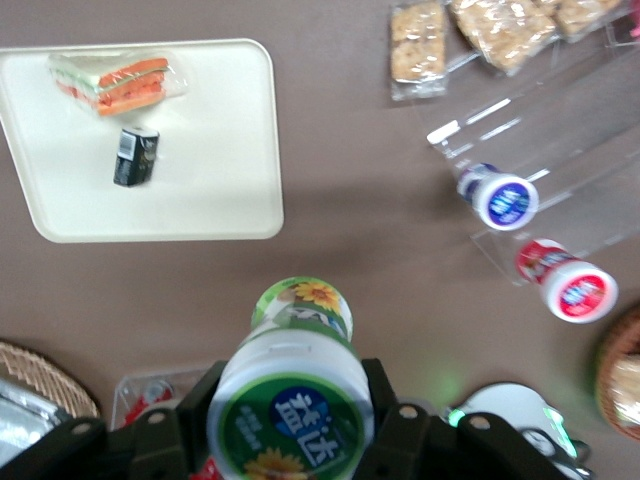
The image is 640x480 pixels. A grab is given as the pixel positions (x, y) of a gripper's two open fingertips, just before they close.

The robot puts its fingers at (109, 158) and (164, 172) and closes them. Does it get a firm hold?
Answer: Yes

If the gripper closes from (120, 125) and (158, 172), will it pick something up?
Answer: No

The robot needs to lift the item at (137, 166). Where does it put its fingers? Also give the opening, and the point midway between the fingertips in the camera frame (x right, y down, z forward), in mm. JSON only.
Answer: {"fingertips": [[112, 147], [164, 163]], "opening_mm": 71, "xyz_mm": [-249, -114, 514]}

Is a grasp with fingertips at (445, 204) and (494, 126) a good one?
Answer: No

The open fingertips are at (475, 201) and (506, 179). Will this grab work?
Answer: No

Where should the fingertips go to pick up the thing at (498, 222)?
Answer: [[473, 226], [519, 165]]

